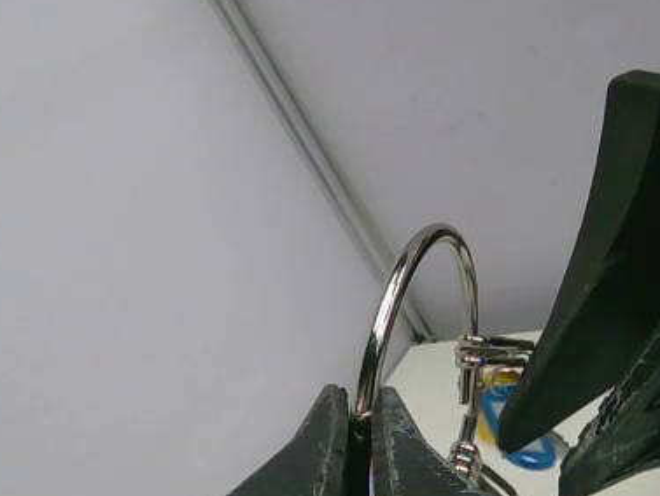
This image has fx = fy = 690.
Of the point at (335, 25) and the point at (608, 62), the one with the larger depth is the point at (335, 25).
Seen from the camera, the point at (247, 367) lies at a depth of 85.0 centimeters.
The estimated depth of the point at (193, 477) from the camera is 76.9 centimeters.
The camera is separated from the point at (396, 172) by 92.6 centimeters.
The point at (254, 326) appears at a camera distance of 86.8 centimeters.
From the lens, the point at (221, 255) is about 85.7 centimeters away.
